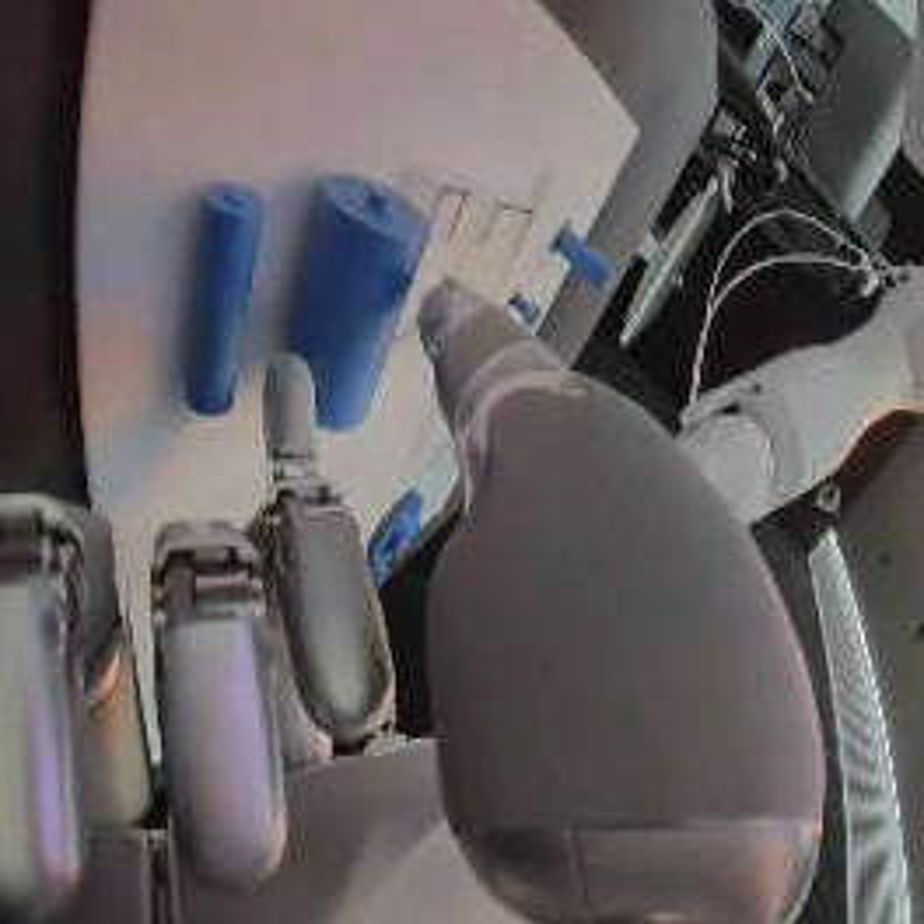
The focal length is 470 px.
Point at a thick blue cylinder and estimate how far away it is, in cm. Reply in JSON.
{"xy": [362, 285], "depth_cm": 12.3}
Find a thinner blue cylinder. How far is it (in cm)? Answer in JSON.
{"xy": [218, 292], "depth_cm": 10.1}
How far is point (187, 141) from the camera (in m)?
0.087
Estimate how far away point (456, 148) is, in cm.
16.2
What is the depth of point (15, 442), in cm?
9.2
